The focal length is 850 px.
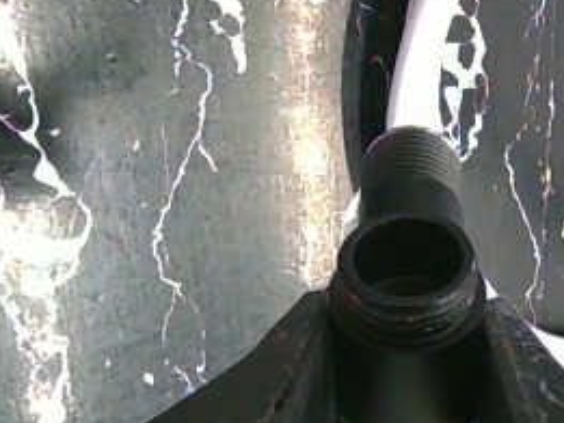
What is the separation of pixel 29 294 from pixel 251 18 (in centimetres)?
10.4

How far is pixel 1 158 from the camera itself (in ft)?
0.782

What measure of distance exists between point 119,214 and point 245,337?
64 mm

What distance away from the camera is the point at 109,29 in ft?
0.802

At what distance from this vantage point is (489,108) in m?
0.323

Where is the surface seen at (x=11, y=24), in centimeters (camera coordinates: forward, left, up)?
(23.2, 6.9, 4.9)

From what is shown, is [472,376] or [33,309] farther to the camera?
[33,309]

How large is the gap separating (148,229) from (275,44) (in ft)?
0.230

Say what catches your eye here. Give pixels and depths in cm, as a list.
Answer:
- short black threaded pipe fitting [405, 322]: 11.7 cm

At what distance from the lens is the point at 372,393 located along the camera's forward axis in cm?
12.7

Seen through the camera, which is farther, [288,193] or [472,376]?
[288,193]

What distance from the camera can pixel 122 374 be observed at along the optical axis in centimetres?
27.1

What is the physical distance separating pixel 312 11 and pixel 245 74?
31 millimetres

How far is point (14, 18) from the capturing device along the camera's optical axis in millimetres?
231

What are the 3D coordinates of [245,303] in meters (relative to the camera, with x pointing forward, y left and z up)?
(0.288, 0.011, -0.031)

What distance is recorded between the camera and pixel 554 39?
0.333 metres

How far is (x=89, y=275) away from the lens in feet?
0.848

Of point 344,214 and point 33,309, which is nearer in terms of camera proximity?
point 33,309
